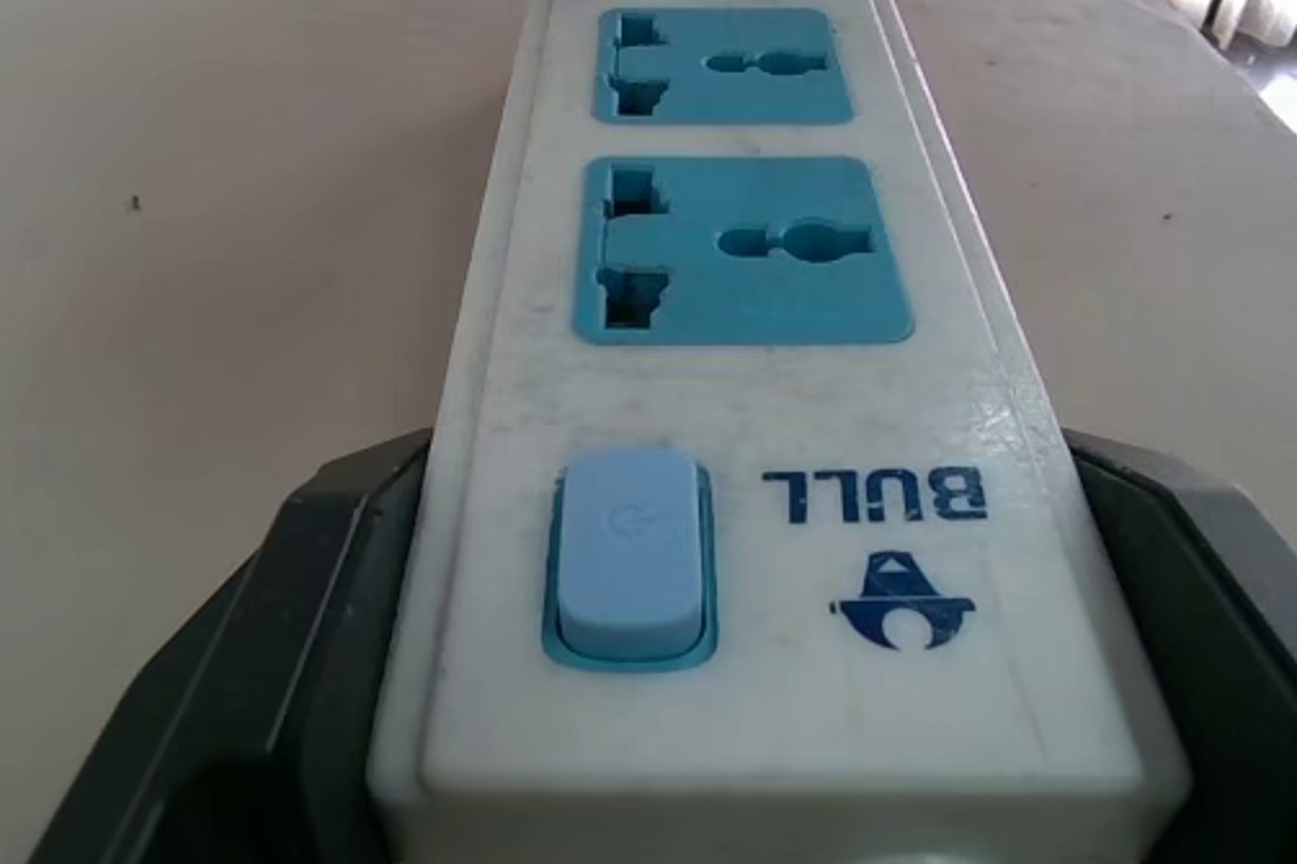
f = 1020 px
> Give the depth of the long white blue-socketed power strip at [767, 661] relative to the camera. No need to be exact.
7 centimetres
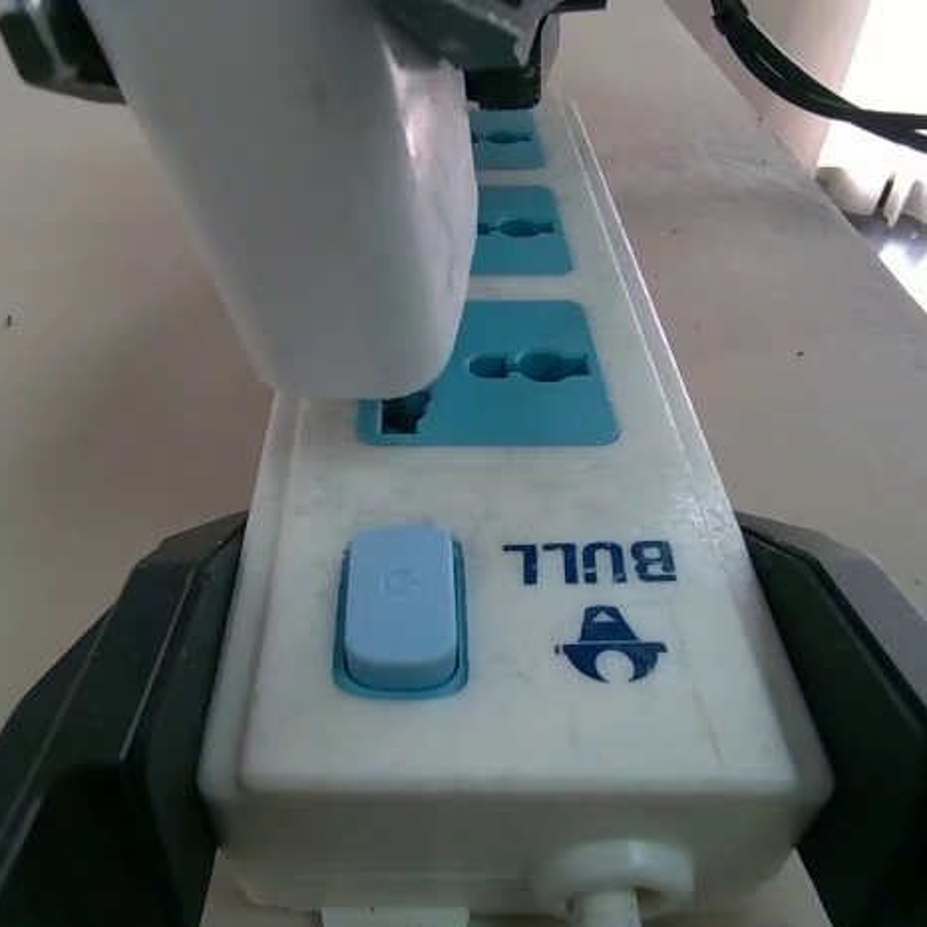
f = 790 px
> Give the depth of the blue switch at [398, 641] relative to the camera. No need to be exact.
7 centimetres
